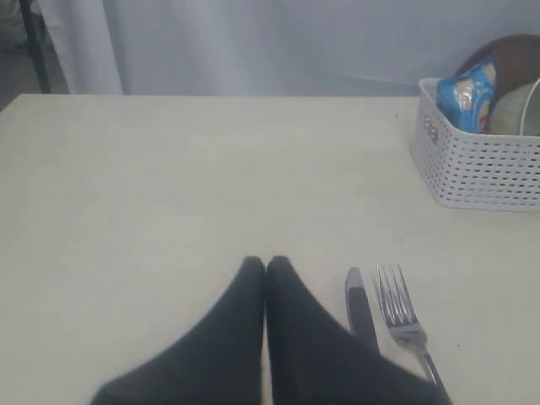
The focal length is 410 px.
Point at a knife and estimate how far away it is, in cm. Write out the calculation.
Position in the image: (361, 309)
Edge pixels: (347, 314), (370, 309)
Apparent size = sqrt((370 - 347)^2 + (314 - 309)^2) = 24 px
Actual size: about 1.7 cm
Depth = focal length * actual size / apparent size = 410 * 1.7 / 24 = 29.0 cm
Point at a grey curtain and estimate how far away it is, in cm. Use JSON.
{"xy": [294, 41], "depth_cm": 74.7}
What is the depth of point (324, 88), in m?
0.804
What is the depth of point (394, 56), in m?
0.767
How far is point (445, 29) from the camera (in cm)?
73.7
